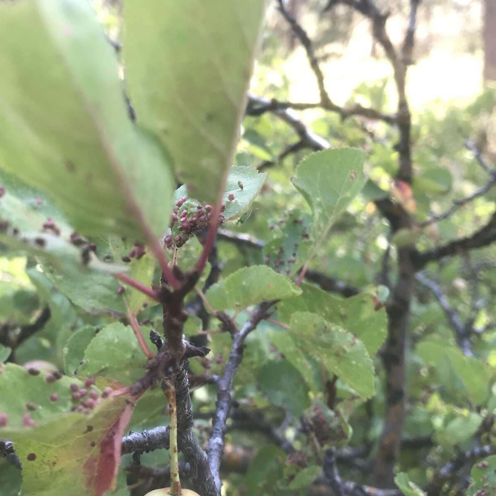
Next: the leaf with holes near x=73, y=118 or the red-tinged leaf near x=69, y=467, which is closer to the camera?
leaf with holes
camera to the green leaf near x=201, y=29 distance pls
Give it in centimeters.
10.0
Based on this photo, what's the distance between the red-tinged leaf near x=69, y=467 and the green leaf near x=201, y=29 (centimeters)?
8.5
